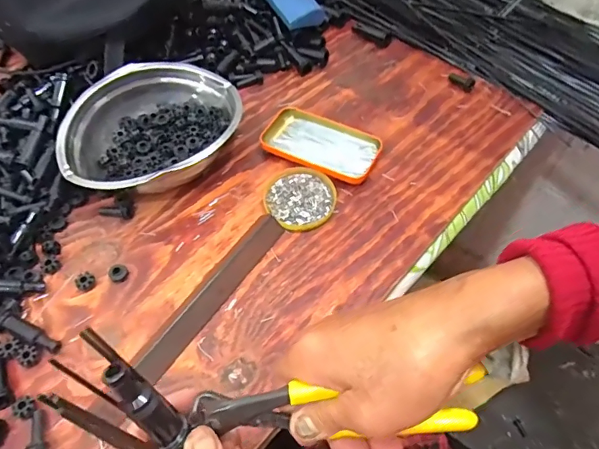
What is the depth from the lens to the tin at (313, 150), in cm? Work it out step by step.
Edge pixels: (269, 124), (375, 163)
True size across the line of sight ≈ 14.2 cm
Apparent size = √((375 − 269)² + (163 − 124)²) = 113 px
Focal length ≈ 450 px
Depth = focal length × true size ÷ apparent size = 450 × 14.2 ÷ 113 = 56.5 cm
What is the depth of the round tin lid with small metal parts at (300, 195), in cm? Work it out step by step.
Edge pixels: (262, 198), (337, 198)
True size across the line of sight ≈ 8.7 cm
Apparent size = 337 − 262 = 75 px
Depth = focal length × true size ÷ apparent size = 450 × 8.7 ÷ 75 = 52.2 cm
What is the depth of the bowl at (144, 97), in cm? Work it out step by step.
Edge pixels: (58, 127), (238, 127)
True size across the line of sight ≈ 22.5 cm
Apparent size = 238 − 58 = 180 px
Depth = focal length × true size ÷ apparent size = 450 × 22.5 ÷ 180 = 56.2 cm
